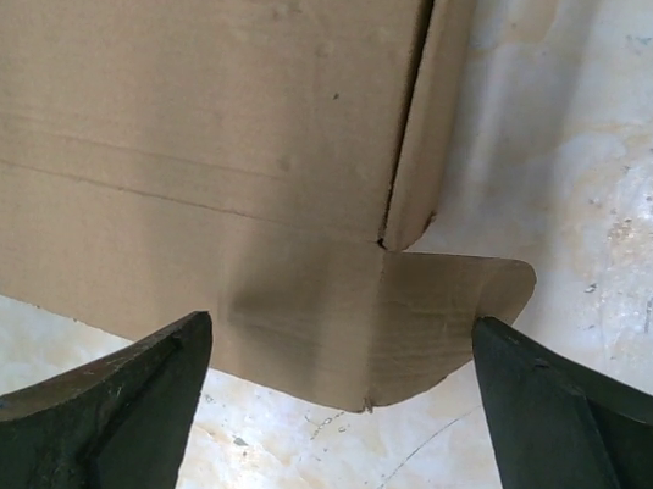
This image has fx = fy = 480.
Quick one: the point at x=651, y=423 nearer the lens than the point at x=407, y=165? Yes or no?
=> Yes.
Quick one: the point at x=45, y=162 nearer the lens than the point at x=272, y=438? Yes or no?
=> Yes.
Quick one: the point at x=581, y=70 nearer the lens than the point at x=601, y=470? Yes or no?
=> No.
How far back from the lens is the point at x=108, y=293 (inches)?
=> 7 in.
